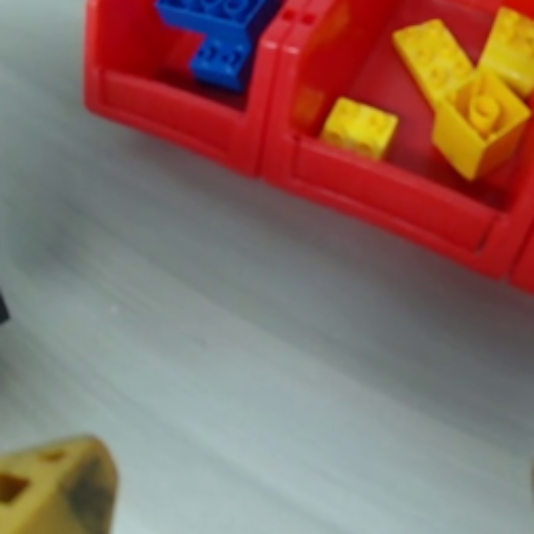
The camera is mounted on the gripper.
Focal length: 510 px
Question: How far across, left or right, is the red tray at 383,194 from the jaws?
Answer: right by 2.0 cm

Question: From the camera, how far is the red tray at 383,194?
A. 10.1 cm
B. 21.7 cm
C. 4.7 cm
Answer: B. 21.7 cm

